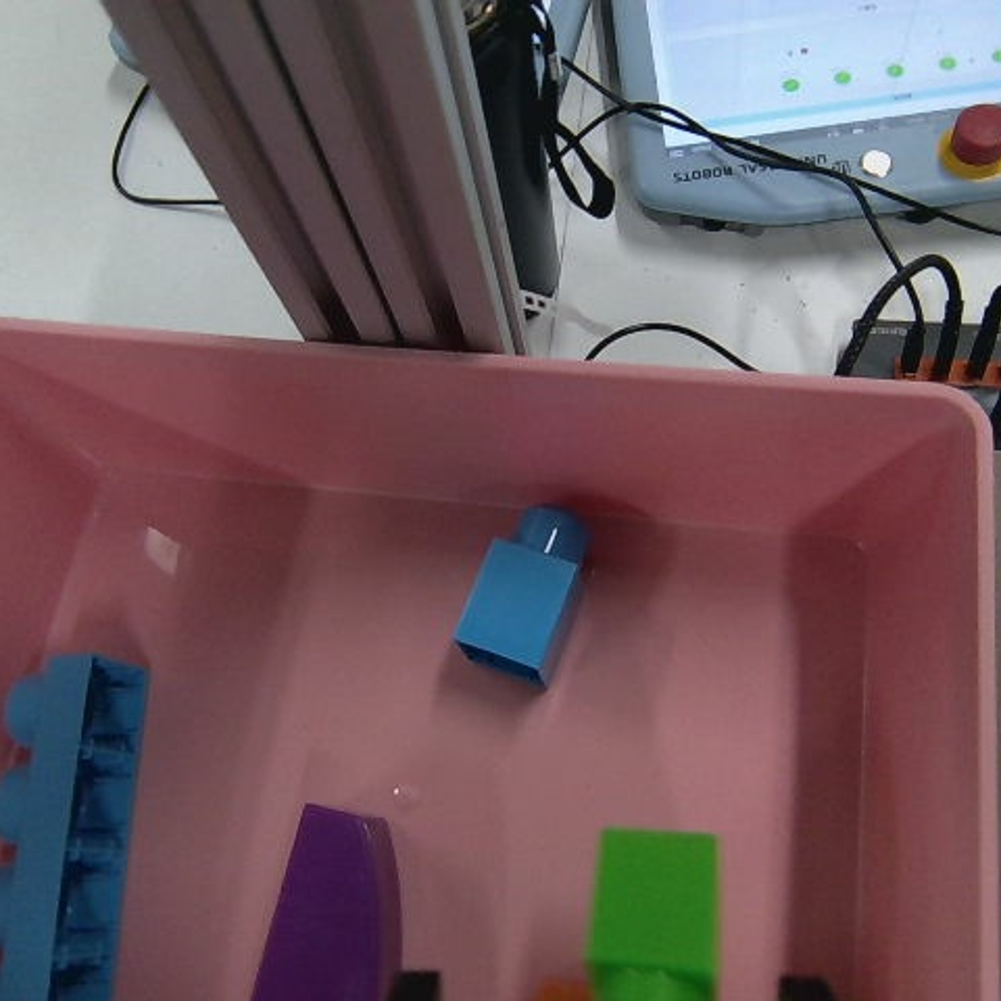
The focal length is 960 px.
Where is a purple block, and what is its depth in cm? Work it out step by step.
Position in the image: (334, 937)
Edge pixels: (278, 899), (400, 930)
Size in the image = √((400 - 278)² + (930 - 899)²) = 126 px
Real size ≈ 4.0 cm
Depth = focal length · real size / size in the image = 960 · 4.0 / 126 = 30.5 cm
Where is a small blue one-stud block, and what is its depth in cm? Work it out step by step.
Position in the image: (524, 593)
Edge pixels: (480, 572), (573, 605)
Size in the image = √((573 - 480)² + (605 - 572)²) = 99 px
Real size ≈ 3.3 cm
Depth = focal length · real size / size in the image = 960 · 3.3 / 99 = 32.0 cm
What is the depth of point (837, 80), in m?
0.535
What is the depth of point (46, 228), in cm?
60.1
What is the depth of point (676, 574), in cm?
35.1
